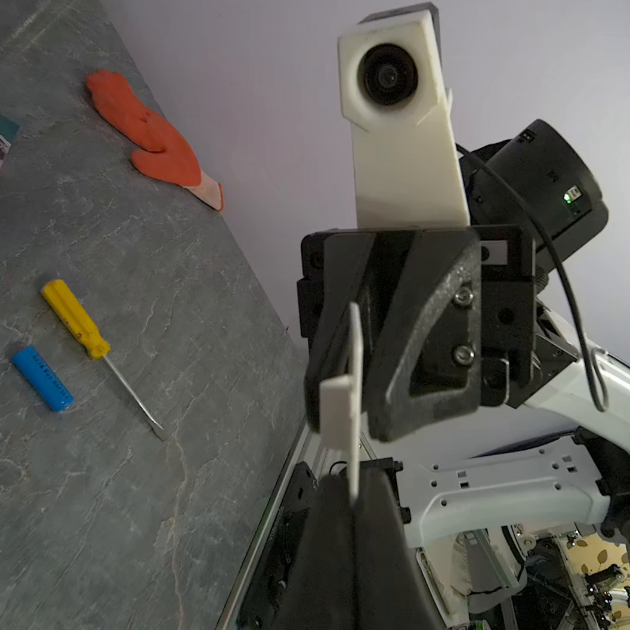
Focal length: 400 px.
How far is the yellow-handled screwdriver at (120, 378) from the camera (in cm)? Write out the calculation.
Real span ≈ 15.8 cm
Opposite edges: (49, 283), (164, 438)
Span in the image = √((164 - 49)² + (438 - 283)²) = 193 px
Depth = focal length × real span / span in the image = 400 × 15.8 / 193 = 32.7 cm
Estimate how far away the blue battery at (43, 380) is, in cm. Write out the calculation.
Real span ≈ 4.8 cm
Opposite edges: (20, 351), (65, 407)
Span in the image = √((65 - 20)² + (407 - 351)²) = 72 px
Depth = focal length × real span / span in the image = 400 × 4.8 / 72 = 26.7 cm
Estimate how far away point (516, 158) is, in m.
0.195
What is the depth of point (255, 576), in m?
0.383
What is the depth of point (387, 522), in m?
0.077
